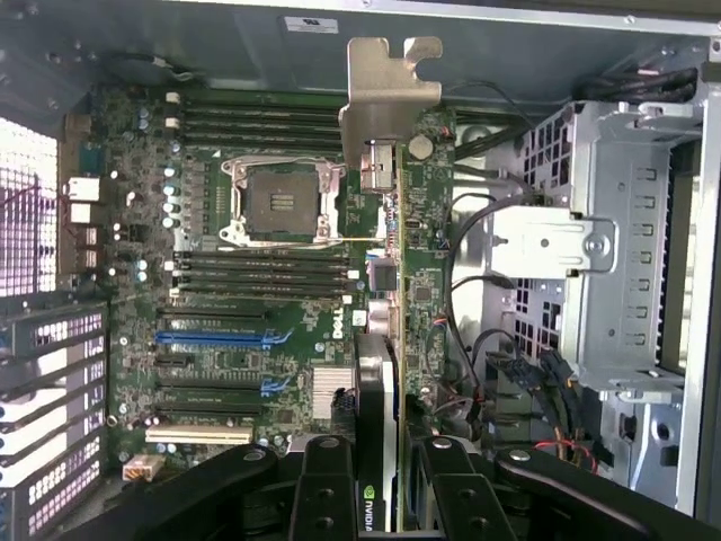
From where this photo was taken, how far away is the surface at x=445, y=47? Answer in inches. 10.7 inches
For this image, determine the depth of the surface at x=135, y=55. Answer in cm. 30.9 centimeters
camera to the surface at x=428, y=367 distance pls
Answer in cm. 38.2 centimeters
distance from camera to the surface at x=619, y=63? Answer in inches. 11.2 inches
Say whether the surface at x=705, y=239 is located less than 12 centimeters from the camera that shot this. No
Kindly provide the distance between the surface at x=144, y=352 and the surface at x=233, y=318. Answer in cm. 8.3 centimeters
